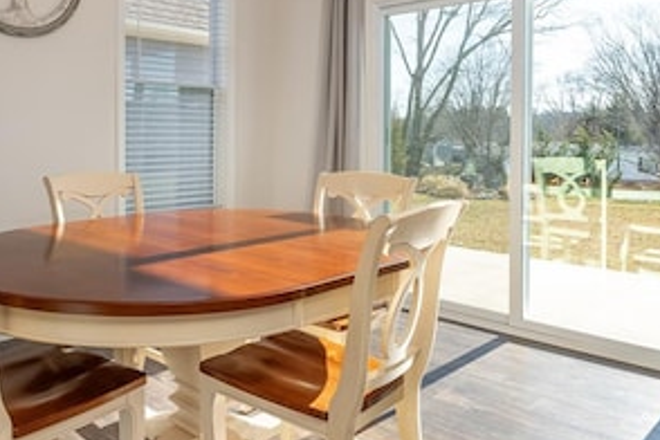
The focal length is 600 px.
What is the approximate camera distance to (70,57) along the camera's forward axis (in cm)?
313

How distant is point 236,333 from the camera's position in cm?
143

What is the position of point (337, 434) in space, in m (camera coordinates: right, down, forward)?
(-0.01, 0.49, 1.52)

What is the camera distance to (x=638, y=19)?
3355mm

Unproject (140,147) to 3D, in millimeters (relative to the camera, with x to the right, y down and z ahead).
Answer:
(-1226, -465, 3687)

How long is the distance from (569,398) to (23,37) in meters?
3.07

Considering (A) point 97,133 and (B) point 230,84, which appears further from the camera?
(B) point 230,84

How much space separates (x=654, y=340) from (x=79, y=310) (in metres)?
3.03

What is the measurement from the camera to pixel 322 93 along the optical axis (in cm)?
421

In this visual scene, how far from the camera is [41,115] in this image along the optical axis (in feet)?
9.94

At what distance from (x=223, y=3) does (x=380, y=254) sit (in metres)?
3.26

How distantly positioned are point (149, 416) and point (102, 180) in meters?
1.02

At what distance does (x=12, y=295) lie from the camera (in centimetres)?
124

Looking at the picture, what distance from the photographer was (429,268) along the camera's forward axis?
5.79 feet

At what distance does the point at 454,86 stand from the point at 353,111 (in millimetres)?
630

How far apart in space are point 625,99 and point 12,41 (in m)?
3.16

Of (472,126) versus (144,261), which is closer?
(144,261)

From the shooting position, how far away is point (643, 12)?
334cm

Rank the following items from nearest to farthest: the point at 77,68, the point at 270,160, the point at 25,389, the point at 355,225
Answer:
the point at 25,389 → the point at 355,225 → the point at 77,68 → the point at 270,160

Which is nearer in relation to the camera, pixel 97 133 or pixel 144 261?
pixel 144 261

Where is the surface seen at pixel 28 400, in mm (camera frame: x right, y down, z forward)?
(-750, 452, 1422)

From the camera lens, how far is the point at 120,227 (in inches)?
85.6

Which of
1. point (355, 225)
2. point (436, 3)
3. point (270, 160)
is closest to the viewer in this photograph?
point (355, 225)
